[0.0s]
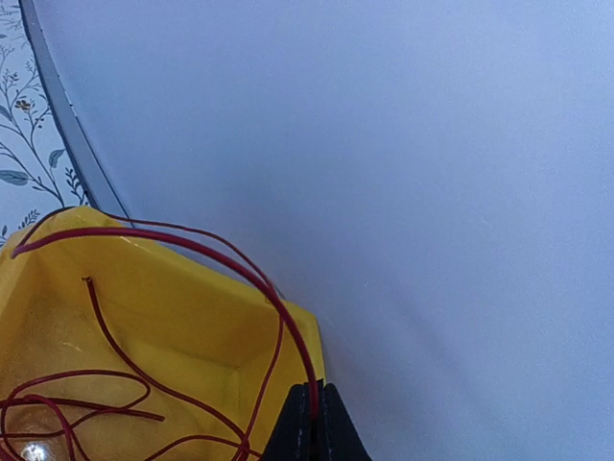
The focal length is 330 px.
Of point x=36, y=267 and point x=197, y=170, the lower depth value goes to point x=36, y=267.
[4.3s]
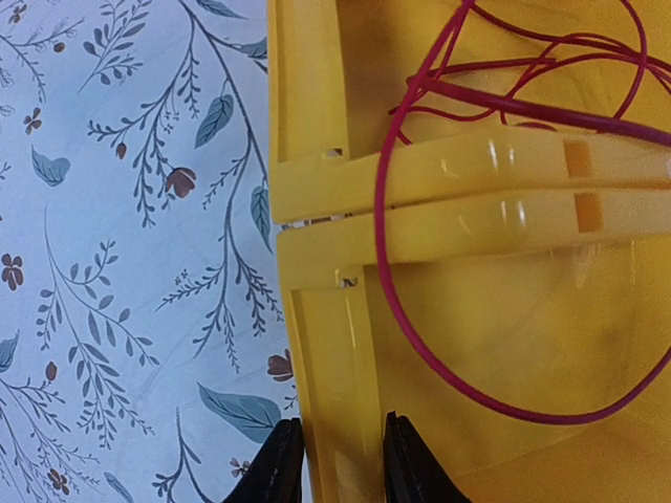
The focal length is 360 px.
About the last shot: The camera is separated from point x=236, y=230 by 12.4 centimetres.
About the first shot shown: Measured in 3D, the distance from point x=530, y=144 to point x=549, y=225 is 3.9 centimetres.
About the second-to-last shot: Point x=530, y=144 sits 12.4 centimetres from the camera.
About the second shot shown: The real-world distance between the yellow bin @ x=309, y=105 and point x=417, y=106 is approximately 5.9 centimetres.
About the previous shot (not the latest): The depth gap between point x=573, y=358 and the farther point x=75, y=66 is 13.5 centimetres.
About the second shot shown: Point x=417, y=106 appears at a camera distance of 12.7 centimetres.
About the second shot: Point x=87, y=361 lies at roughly 11.6 centimetres from the camera.
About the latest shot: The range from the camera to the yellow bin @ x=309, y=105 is 8.6 centimetres.
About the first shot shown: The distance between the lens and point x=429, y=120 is 14.3 centimetres.
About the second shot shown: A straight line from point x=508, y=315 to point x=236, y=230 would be 11.0 centimetres long.
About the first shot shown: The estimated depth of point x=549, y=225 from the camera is 12.6 centimetres.
